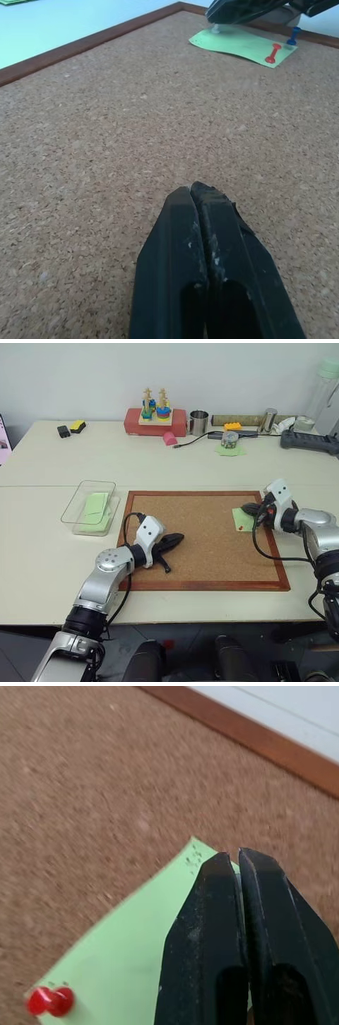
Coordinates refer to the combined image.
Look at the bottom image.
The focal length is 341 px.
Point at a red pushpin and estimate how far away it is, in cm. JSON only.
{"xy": [49, 1001], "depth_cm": 9.4}
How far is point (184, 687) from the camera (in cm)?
19.4
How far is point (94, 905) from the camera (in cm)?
11.6
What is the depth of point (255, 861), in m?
0.088
